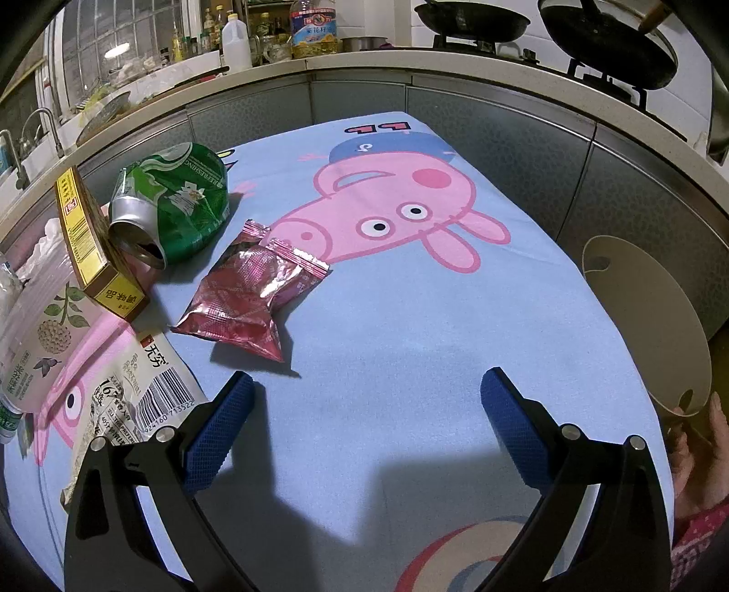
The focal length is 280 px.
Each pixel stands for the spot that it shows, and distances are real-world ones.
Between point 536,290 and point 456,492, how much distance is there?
4.45 inches

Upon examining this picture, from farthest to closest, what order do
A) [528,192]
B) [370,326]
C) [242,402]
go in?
[528,192], [370,326], [242,402]

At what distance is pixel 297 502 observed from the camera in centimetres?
8.4

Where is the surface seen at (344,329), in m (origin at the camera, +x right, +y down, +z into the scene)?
(-0.011, 0.015, 0.131)

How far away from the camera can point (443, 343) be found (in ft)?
0.407

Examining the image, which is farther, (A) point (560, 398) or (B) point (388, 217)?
(B) point (388, 217)

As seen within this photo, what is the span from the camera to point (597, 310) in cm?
12.3

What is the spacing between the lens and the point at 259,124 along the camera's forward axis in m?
0.638

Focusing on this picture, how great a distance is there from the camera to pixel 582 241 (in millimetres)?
352

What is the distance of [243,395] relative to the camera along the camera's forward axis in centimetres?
10.0

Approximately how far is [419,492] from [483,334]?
7.8 centimetres

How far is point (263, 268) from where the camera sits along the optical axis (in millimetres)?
135

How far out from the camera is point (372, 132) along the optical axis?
28.8 cm

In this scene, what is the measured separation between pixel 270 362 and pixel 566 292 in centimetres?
16.5

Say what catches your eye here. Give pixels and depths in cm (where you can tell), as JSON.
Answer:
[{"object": "crumpled pink foil wrapper", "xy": [250, 296], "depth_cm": 12.4}, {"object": "crushed green can", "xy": [175, 205], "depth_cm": 14.1}, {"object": "blue cartoon cloth", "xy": [410, 318], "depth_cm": 13.3}, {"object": "yellow-brown carton", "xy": [91, 237]}, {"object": "beige container", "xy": [646, 318]}, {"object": "white barcoded wrapper", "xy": [122, 391]}]

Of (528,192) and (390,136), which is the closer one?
(390,136)

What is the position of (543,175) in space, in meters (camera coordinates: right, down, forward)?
(0.282, -0.198, 0.353)

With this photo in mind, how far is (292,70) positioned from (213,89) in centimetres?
23.2
